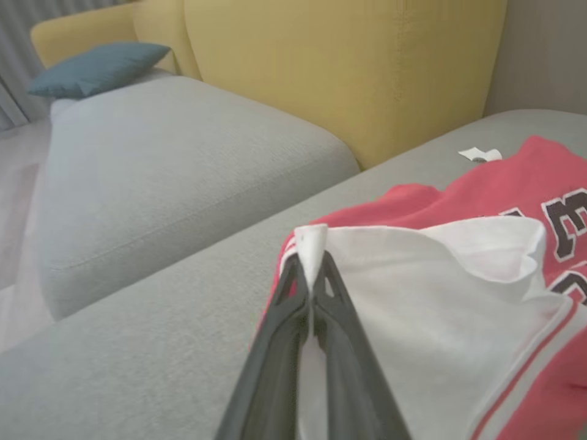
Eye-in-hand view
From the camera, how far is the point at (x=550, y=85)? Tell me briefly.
In this image, the depth of the point at (x=550, y=85) is roughly 54.8 centimeters.

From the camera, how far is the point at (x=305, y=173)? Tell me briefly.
In this image, the depth of the point at (x=305, y=173) is roughly 52.1 centimeters.

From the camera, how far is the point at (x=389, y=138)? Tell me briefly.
In this image, the depth of the point at (x=389, y=138) is roughly 55.7 centimeters.

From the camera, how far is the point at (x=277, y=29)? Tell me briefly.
In this image, the depth of the point at (x=277, y=29) is roughly 69.8 centimeters.

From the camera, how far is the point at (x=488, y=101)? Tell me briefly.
In this image, the depth of the point at (x=488, y=101) is roughly 64.9 centimeters.

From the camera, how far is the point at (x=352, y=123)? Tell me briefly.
In this image, the depth of the point at (x=352, y=123) is roughly 60.0 centimeters.

